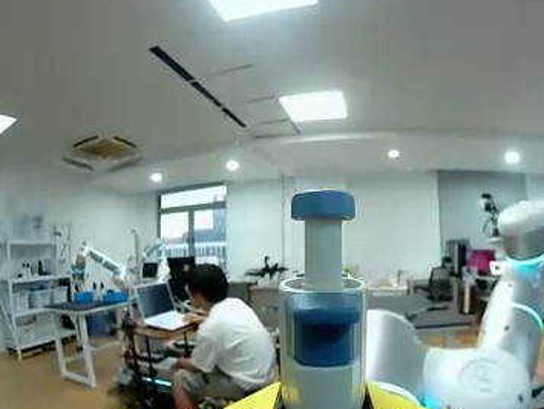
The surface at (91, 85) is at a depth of 234.6 cm.
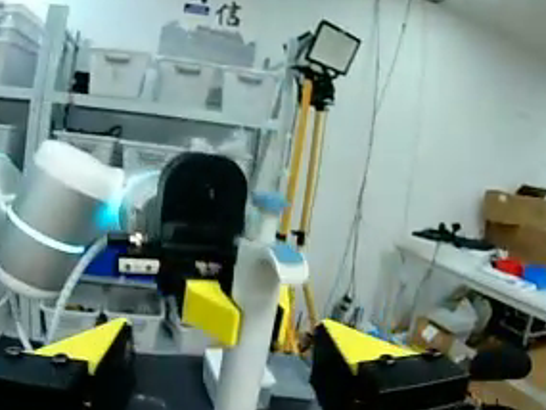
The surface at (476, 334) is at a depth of 283.7 cm.
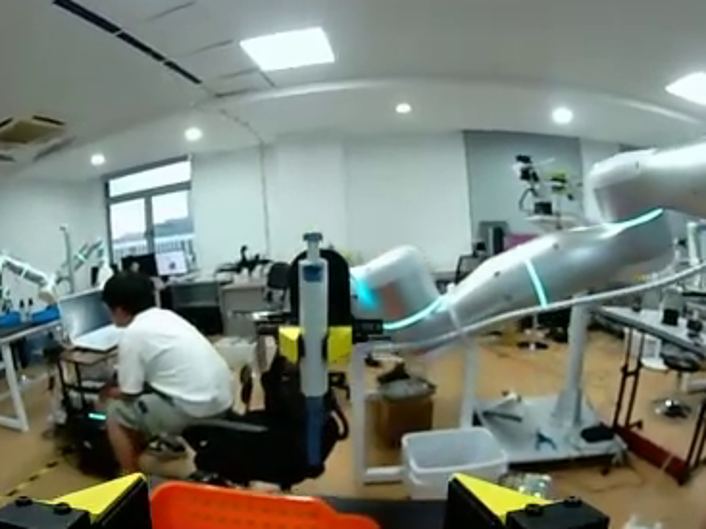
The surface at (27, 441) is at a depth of 193.2 cm.
